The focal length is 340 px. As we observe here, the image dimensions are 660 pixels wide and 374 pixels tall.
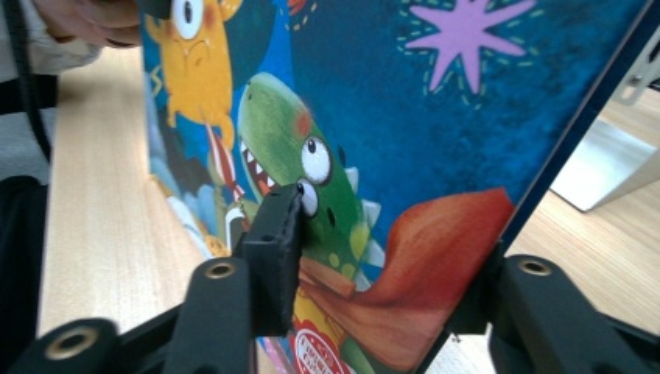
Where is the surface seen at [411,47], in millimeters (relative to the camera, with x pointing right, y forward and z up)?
(15, 63, 26)

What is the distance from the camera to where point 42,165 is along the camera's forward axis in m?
1.055

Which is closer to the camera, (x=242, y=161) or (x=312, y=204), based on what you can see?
(x=312, y=204)

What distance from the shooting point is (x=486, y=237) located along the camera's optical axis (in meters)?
0.063

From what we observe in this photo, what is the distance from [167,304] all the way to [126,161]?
13.7 cm

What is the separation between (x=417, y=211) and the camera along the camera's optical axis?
7.0cm

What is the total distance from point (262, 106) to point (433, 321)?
77 mm

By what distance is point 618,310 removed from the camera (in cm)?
18.3

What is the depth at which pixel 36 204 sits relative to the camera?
0.300 m

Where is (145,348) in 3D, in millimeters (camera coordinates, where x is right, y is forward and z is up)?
(-34, 62, -30)

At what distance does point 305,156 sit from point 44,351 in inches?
2.54

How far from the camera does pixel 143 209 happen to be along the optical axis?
223 mm

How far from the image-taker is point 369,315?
0.278 ft

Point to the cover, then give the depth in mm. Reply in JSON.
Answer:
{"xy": [405, 156], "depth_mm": 69}

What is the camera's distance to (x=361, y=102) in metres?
0.074

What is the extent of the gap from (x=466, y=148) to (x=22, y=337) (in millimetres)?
314

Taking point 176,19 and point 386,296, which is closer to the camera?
point 386,296

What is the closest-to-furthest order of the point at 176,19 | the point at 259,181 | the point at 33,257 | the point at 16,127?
the point at 259,181 → the point at 176,19 → the point at 33,257 → the point at 16,127
